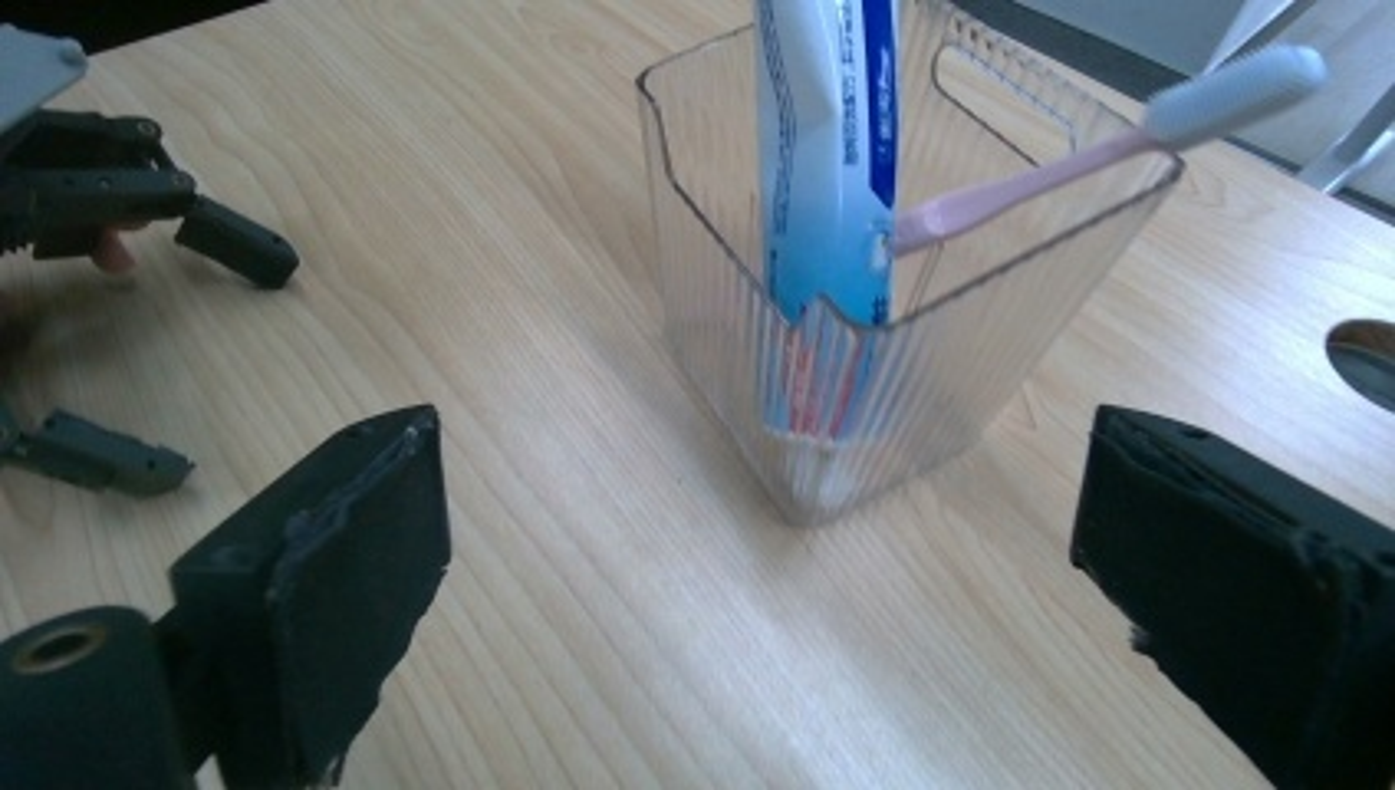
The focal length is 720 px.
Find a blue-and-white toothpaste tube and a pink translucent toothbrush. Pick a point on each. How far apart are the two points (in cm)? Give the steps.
Blue-and-white toothpaste tube: pixel (827, 41), depth ≈ 18.4 cm
Pink translucent toothbrush: pixel (1202, 106), depth ≈ 14.7 cm
Offset across the image ≈ 7.8 cm
Depth offset = 18.4 - 14.7 = 3.7 cm
Distance = √(offset across the image² + depth offset²) = √(7.8² + 3.7²) = 8.6 cm
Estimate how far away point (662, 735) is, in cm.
19.7
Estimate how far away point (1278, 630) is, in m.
0.07
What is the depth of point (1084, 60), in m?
1.46
